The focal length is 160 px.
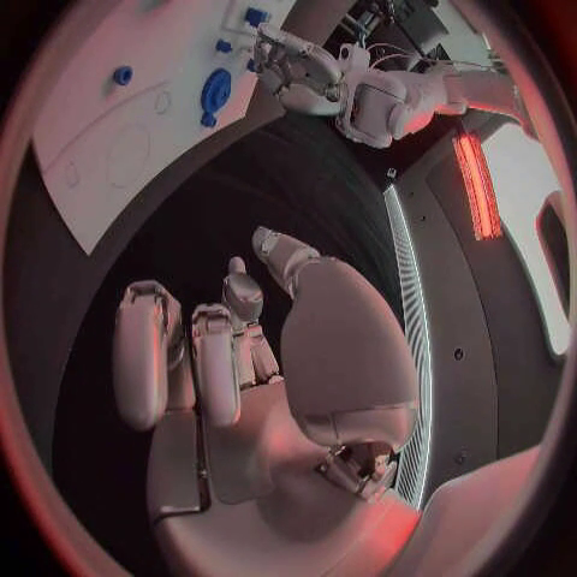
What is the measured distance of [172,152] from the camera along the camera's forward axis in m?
0.179
